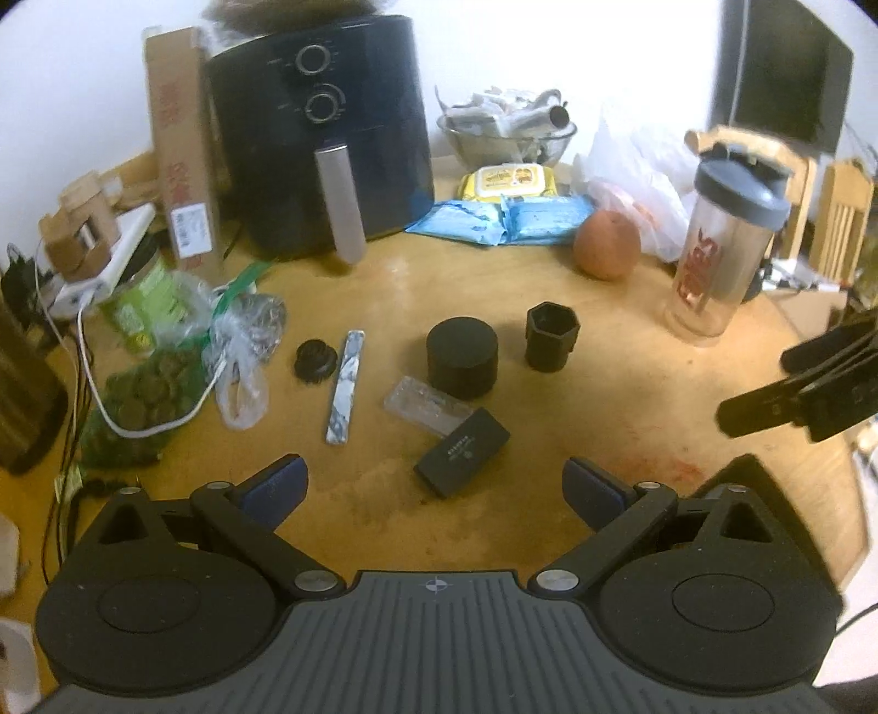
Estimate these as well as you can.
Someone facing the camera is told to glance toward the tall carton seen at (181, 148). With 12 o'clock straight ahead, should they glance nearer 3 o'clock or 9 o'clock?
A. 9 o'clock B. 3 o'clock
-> B
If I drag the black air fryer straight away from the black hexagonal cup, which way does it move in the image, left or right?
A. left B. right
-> A
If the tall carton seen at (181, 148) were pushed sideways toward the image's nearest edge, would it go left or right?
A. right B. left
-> B
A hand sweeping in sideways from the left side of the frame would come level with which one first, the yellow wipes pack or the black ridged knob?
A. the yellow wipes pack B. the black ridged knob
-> B
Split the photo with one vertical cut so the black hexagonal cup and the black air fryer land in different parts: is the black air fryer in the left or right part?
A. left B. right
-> A
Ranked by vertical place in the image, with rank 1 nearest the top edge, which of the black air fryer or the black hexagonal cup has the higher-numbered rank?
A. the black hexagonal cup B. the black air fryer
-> A
